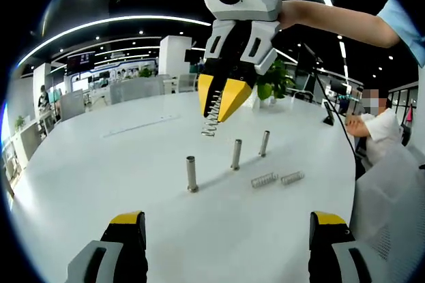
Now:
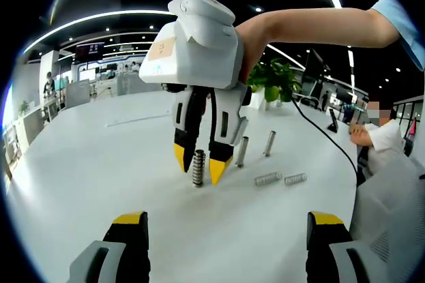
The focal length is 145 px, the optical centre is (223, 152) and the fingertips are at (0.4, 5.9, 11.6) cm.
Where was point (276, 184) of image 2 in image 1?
[272, 184]
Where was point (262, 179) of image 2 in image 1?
[258, 181]
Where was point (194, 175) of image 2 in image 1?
[189, 181]
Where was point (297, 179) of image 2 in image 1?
[294, 178]
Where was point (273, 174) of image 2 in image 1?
[269, 174]
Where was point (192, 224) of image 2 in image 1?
[190, 228]
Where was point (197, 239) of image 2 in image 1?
[195, 242]
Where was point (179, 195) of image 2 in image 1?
[176, 200]
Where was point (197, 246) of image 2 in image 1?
[196, 249]
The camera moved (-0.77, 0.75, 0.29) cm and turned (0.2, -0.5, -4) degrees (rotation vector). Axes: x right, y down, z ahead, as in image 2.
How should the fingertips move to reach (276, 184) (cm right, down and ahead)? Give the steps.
In image 1: (272, 184)
Lens distortion: small
Corrected for the turn = (272, 184) rotated by (-0.2, 0.5, 4) degrees = (271, 188)
Disparity in x = 271 - 276 = -5 px, too small to triangulate
Depth ≈ 23.3 cm
Right of the camera ≈ 9.0 cm
Down from the camera ≈ 5.5 cm
Offset = (right, down, depth) - fingertips = (9.0, 5.5, 23.3) - (0.4, 5.9, 11.6) = (8.6, -0.4, 11.7) cm
Would the fingertips close on that exact spot? no
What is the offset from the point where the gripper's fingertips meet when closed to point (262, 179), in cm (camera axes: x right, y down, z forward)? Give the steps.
In image 1: (258, 181)
Lens distortion: small
Corrected for the turn = (258, 181) rotated by (-0.2, 0.5, 4) degrees = (257, 184)
Disparity in x = 257 - 262 = -5 px, too small to triangulate
Depth ≈ 22.2 cm
Right of the camera ≈ 6.1 cm
Down from the camera ≈ 4.4 cm
Offset = (right, down, depth) - fingertips = (6.1, 4.4, 22.2) - (0.4, 5.9, 11.6) = (5.7, -1.5, 10.6) cm
Would the fingertips close on that exact spot? no
